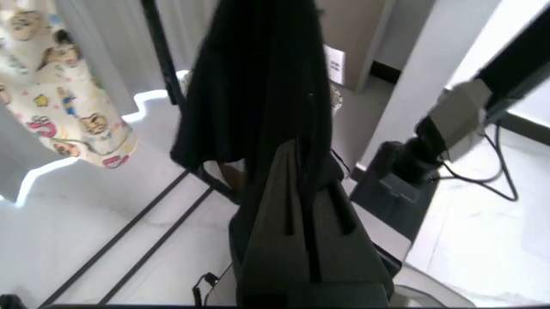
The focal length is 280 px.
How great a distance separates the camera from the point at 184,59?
1.520 m

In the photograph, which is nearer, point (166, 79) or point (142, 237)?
point (166, 79)

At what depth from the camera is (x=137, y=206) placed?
1084 millimetres

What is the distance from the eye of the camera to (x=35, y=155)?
1095mm

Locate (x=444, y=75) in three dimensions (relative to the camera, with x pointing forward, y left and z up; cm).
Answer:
(72.0, -44.4, 20.7)

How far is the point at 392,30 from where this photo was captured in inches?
56.02

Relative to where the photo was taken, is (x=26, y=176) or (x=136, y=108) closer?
(x=26, y=176)

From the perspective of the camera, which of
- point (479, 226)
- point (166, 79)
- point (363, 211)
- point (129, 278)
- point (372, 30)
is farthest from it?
point (372, 30)

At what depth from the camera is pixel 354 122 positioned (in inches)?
56.10

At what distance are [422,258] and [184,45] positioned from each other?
1465mm

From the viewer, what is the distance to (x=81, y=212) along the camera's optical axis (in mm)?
1057

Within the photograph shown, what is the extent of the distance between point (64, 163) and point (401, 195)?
1.293 metres

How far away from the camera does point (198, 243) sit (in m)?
1.010

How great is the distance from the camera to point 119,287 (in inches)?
35.71

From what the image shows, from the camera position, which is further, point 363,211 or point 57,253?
point 57,253

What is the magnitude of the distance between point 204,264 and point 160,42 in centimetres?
71.6

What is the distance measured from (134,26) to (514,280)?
1.776 metres

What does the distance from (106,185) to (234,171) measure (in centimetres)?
54.6

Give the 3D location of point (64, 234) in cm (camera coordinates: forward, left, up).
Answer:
(100.2, 75.7, -28.7)

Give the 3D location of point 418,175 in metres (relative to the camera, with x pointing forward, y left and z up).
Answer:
(0.585, -0.305, -0.042)

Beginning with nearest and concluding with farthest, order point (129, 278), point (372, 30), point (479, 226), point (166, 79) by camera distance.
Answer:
point (166, 79)
point (129, 278)
point (479, 226)
point (372, 30)

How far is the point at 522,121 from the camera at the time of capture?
4.528 ft

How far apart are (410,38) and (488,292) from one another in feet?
3.806
